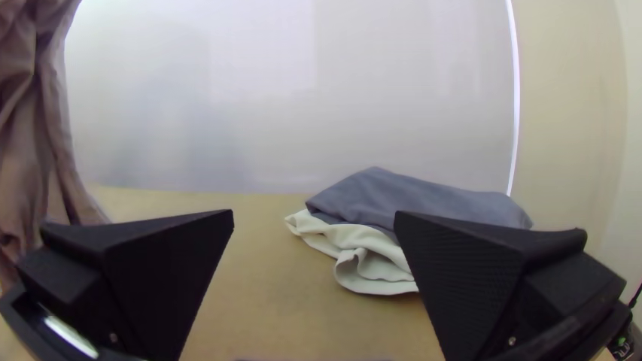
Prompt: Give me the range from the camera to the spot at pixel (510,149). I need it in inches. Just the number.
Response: 25.1

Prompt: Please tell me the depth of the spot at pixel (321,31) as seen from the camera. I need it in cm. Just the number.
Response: 56.3

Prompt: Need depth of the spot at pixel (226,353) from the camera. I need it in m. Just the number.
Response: 0.187

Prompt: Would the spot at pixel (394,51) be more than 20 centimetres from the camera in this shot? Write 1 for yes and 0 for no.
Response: 1

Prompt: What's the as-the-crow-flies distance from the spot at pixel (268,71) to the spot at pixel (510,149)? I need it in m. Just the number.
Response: 0.745

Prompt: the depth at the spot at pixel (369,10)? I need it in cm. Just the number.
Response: 54.0

